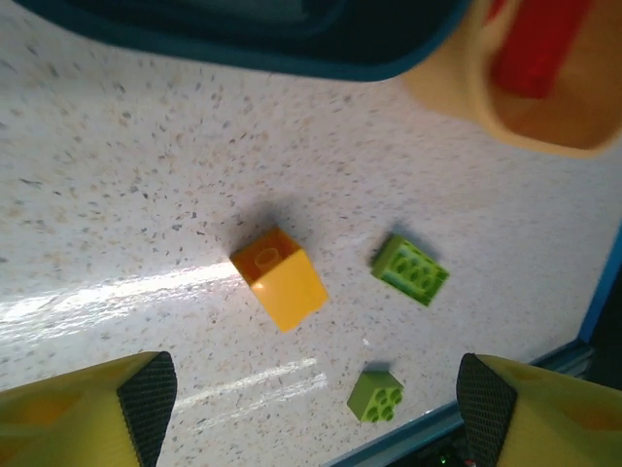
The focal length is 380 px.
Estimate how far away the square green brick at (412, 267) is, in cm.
27.1
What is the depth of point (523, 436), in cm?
6.6
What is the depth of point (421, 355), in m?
0.326
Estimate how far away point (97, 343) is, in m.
0.184
